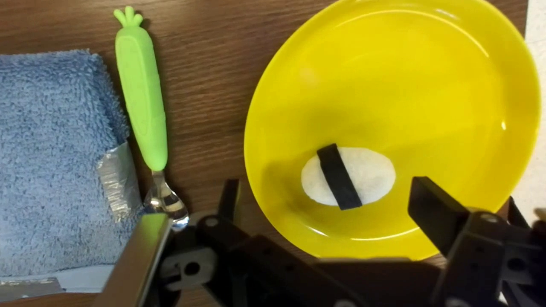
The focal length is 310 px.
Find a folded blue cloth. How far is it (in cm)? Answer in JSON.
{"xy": [47, 162], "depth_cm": 19.2}
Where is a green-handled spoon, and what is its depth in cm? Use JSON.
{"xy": [143, 98], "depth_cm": 18.9}
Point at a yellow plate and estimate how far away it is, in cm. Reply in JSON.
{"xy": [405, 85], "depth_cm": 20.6}
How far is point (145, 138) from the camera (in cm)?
19.8
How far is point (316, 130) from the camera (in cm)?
21.5
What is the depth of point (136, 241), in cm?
10.0
